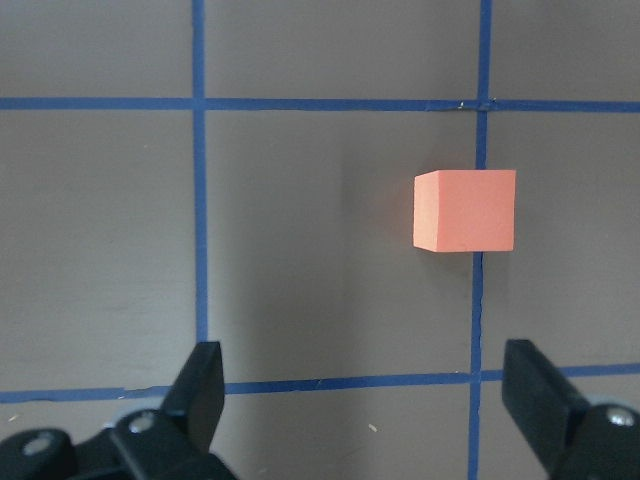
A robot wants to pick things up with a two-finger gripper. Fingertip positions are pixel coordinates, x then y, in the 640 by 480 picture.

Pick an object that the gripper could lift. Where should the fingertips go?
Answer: [[458, 266], [465, 155]]

